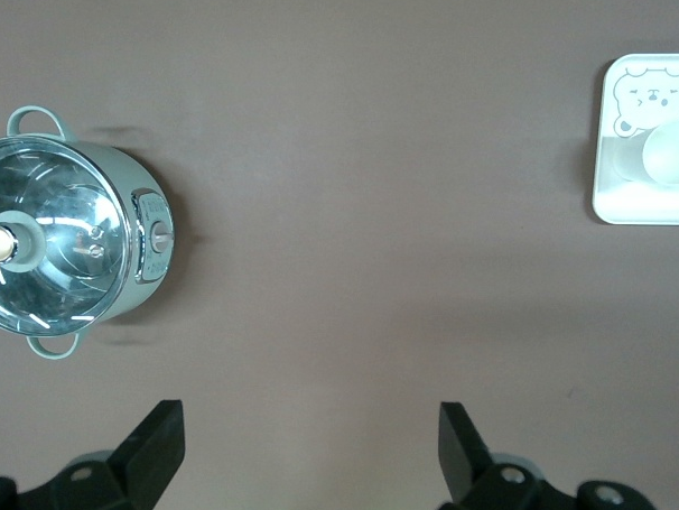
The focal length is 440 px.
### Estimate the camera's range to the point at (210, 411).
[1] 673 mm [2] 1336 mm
1

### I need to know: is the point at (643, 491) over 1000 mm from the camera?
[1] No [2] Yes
1

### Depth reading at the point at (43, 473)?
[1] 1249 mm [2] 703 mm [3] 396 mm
2

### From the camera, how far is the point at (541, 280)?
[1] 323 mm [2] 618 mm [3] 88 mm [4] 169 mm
2

